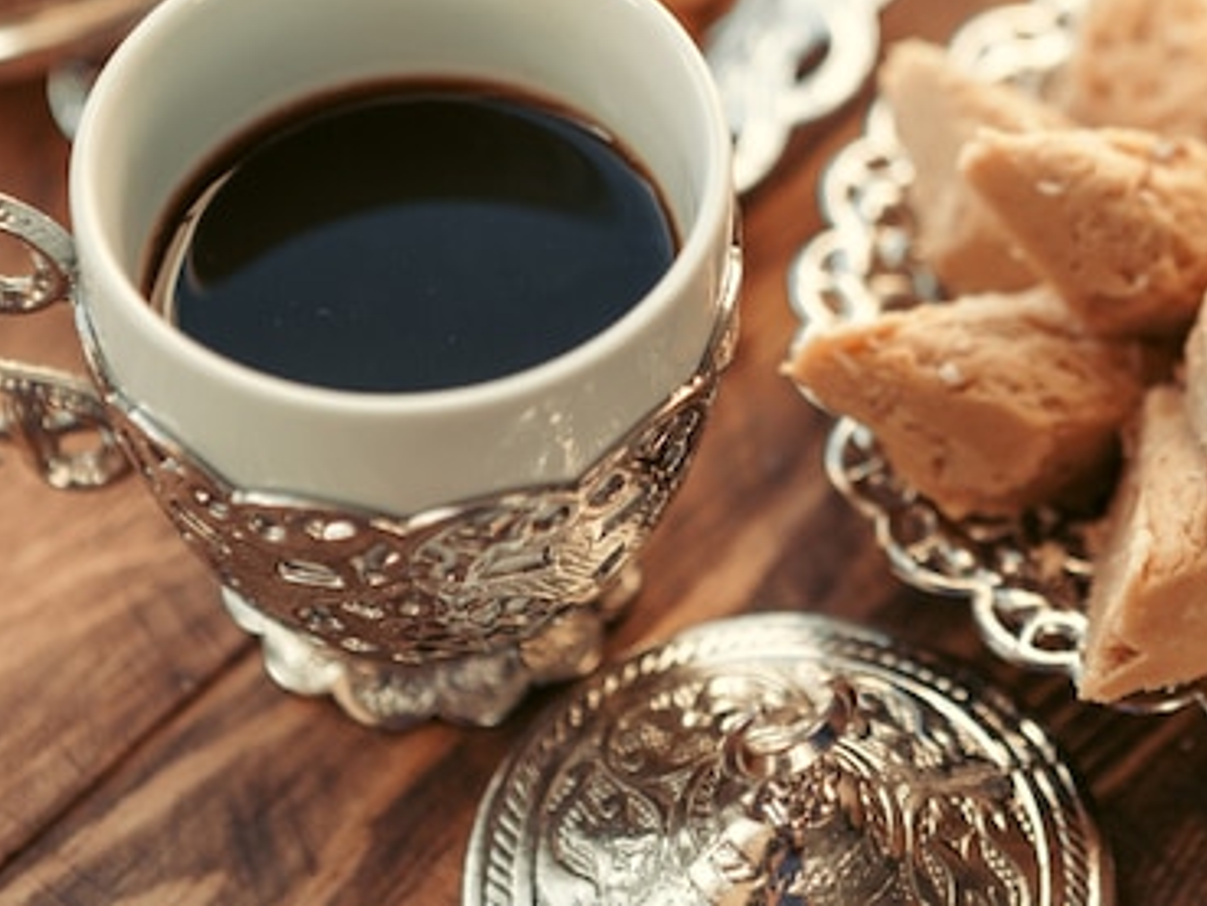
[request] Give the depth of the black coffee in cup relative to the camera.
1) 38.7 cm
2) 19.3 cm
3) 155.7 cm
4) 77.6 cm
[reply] 1
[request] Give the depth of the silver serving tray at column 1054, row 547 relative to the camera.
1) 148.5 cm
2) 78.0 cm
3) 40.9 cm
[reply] 3
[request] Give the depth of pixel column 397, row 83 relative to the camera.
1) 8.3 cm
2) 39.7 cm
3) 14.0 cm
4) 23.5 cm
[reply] 2
